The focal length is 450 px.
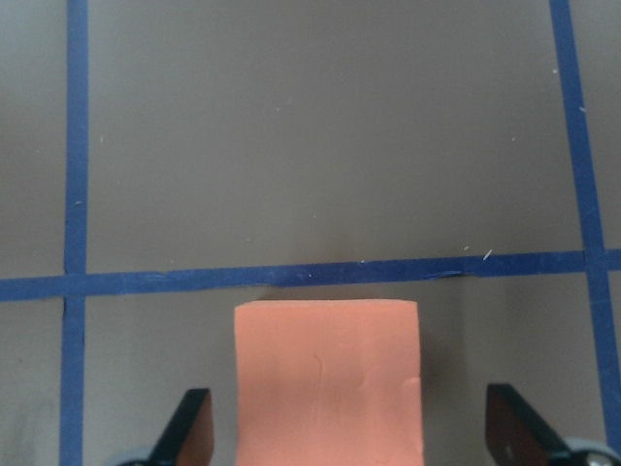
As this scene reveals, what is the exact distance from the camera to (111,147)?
0.209 metres

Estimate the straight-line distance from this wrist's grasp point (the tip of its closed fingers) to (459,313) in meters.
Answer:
0.071

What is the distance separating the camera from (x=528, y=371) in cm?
19.8

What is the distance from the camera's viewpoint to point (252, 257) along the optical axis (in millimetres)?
203

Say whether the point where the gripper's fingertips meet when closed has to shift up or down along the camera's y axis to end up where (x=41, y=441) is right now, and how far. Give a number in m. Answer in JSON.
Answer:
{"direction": "down", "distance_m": 0.031}

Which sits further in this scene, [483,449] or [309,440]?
[483,449]

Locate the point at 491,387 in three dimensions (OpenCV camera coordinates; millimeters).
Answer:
(57, 48, 142)

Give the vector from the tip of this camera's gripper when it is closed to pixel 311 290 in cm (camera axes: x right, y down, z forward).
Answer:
(-1.2, -3.3, 4.1)

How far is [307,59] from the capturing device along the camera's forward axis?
215 mm

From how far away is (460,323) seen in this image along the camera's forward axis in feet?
0.657

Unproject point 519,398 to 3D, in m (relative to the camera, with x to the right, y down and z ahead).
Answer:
(0.061, 0.048, 0.132)

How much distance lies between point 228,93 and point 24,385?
159 mm

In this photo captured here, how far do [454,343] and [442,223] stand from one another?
0.053 m

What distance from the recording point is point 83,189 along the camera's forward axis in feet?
0.676

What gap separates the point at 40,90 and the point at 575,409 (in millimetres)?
284

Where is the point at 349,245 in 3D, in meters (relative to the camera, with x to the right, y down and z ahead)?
(0.017, 0.005, 0.204)

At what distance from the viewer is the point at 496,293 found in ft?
0.663

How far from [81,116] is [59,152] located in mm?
20

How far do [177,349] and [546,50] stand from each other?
0.729 feet

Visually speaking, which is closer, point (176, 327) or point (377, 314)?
point (377, 314)

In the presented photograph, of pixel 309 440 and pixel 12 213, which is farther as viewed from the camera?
pixel 12 213

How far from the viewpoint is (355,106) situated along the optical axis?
0.212m

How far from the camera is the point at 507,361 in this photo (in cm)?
19.8

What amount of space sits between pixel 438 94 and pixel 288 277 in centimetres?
11.1

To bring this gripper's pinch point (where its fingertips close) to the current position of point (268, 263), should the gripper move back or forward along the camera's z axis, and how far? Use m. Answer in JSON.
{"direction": "forward", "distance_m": 0.042}
